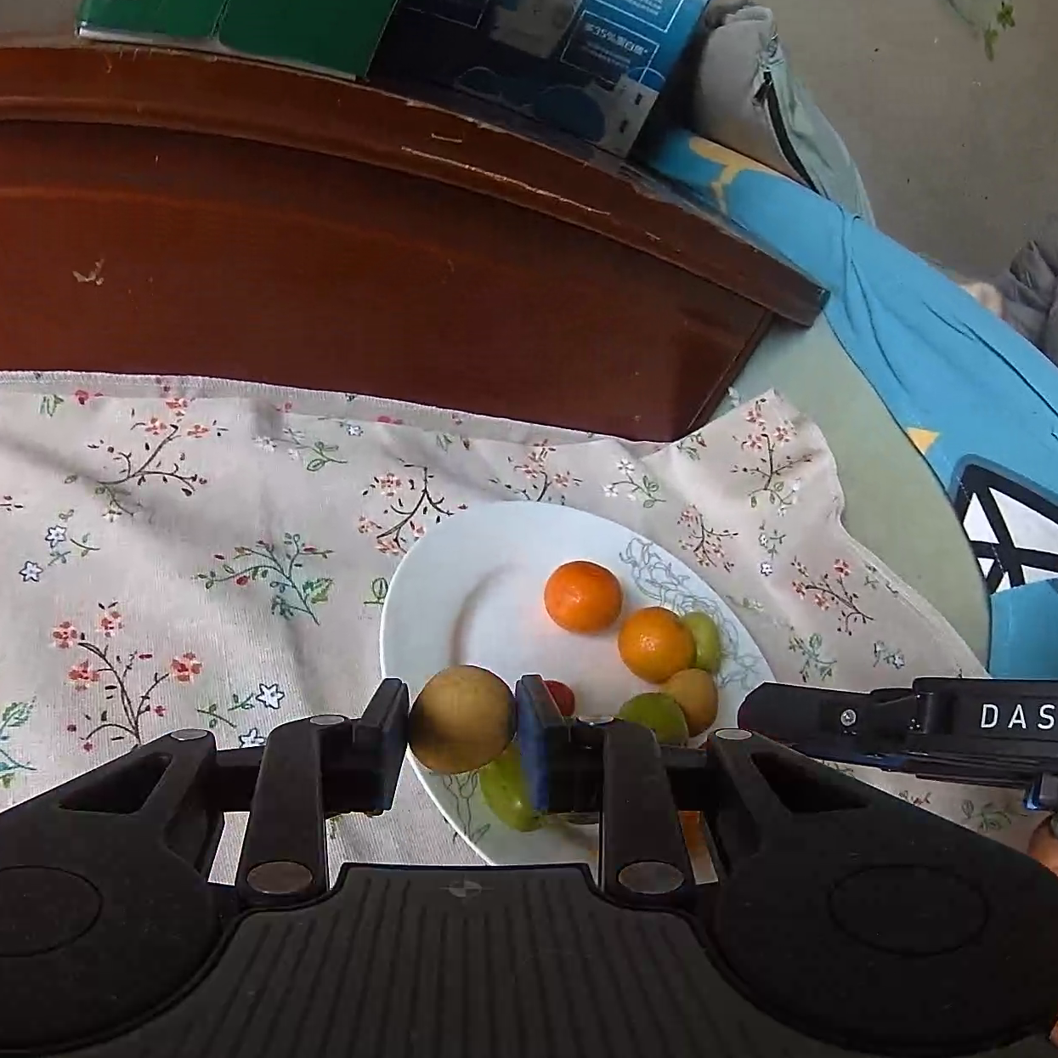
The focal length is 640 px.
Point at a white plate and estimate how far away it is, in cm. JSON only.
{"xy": [466, 582], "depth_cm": 26.4}
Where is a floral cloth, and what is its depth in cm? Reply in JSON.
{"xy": [41, 548], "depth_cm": 19.9}
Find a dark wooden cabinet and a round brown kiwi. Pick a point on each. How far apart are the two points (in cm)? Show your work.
Dark wooden cabinet: pixel (330, 285), depth ≈ 25.9 cm
Round brown kiwi: pixel (463, 720), depth ≈ 14.4 cm
Difference across the image ≈ 16.5 cm
Depth difference = 25.9 − 14.4 = 11.5 cm
Total distance = √(difference across the image² + depth difference²) = √(16.5² + 11.5²) = 20.1 cm
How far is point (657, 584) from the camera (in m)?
0.32
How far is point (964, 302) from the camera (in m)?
0.26
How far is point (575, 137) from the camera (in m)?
0.42
